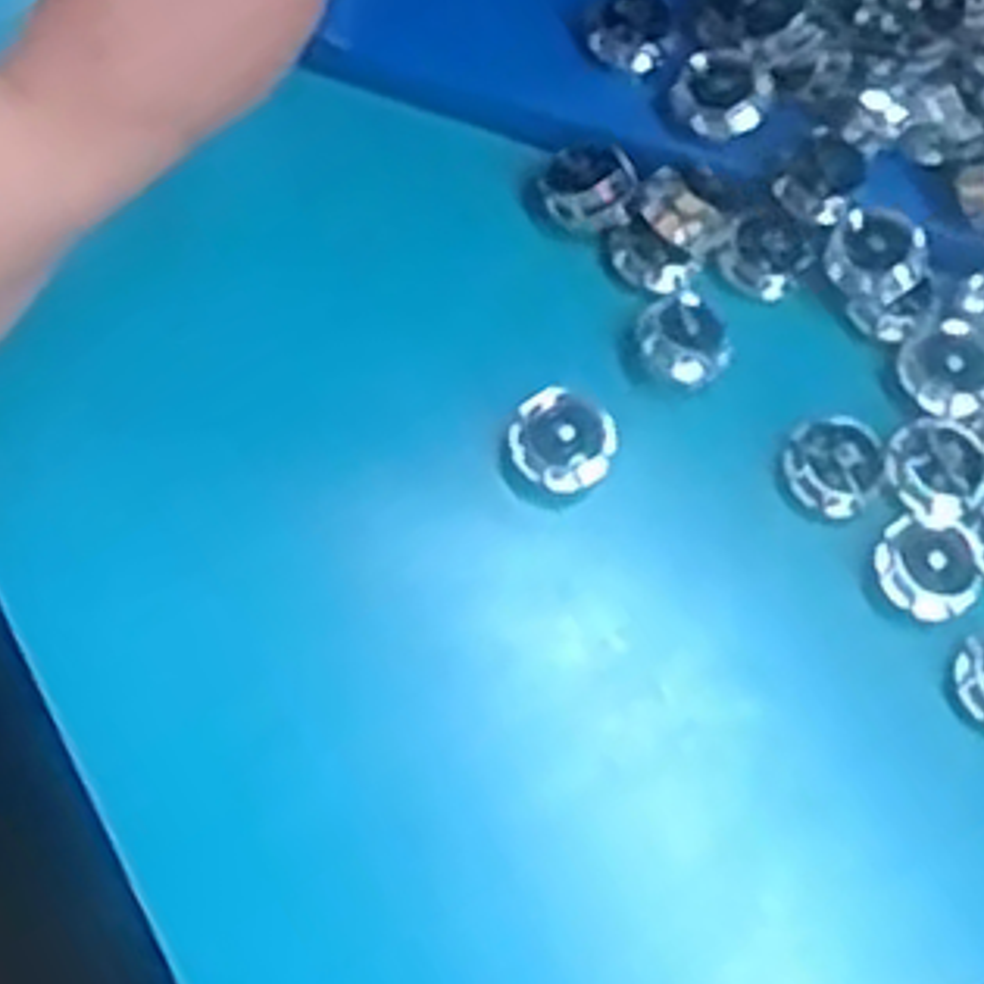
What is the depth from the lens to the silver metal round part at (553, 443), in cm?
44.1
